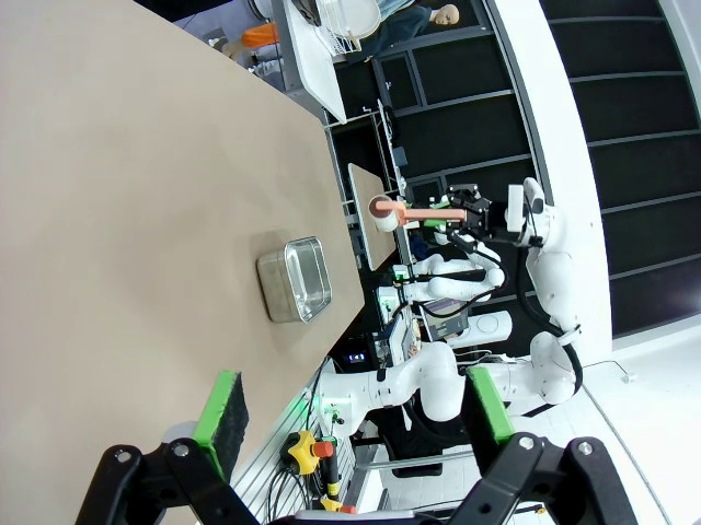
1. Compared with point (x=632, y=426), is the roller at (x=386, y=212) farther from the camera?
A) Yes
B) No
B
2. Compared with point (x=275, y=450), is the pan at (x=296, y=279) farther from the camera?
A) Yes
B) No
B
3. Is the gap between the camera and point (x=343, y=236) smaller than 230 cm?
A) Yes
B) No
A
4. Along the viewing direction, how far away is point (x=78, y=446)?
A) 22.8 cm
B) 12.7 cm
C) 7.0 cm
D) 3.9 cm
A
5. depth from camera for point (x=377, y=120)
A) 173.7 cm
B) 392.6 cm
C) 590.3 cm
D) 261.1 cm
B
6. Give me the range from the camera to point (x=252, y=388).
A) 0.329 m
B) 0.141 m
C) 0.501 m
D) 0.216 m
C
